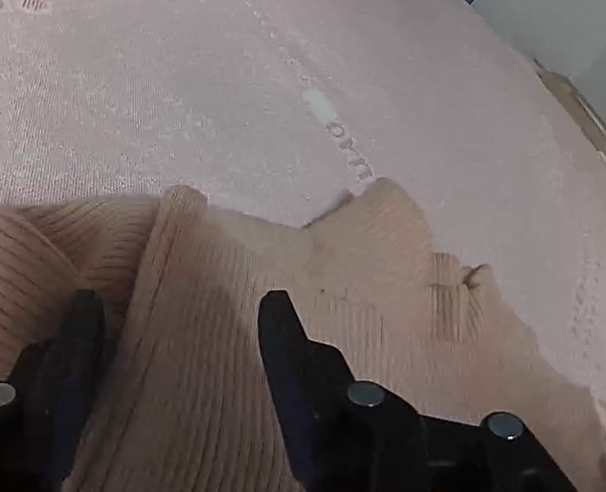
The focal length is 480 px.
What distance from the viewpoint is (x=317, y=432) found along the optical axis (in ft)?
0.27

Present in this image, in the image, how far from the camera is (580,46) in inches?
76.50

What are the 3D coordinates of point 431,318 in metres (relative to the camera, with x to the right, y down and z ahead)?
(0.070, 0.039, 0.252)

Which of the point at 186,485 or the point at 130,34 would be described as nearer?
the point at 186,485

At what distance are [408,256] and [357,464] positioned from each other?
0.599 ft

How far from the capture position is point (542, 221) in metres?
0.49

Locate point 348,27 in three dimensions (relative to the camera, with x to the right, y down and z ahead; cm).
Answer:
(5.7, -22.6, 47.6)

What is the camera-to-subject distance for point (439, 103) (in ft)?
1.63

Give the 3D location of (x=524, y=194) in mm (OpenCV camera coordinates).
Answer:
(250, -48, 500)

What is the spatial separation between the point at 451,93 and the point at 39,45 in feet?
1.53

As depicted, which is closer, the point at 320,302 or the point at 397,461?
the point at 397,461

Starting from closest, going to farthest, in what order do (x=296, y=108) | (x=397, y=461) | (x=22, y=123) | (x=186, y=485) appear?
(x=397, y=461) < (x=186, y=485) < (x=22, y=123) < (x=296, y=108)

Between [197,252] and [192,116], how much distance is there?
11.0 centimetres

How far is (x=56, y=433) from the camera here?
0.07 m

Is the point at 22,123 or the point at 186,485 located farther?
the point at 22,123

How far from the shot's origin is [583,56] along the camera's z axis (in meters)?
1.98

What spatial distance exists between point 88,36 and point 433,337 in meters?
0.25

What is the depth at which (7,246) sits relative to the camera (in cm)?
11.3

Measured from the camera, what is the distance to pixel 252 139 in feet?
0.87

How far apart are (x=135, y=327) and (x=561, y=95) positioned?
1.45 m

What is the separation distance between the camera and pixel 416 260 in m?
0.26

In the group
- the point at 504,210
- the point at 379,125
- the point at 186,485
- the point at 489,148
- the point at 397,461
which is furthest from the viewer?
the point at 489,148

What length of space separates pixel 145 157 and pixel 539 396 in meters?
0.27
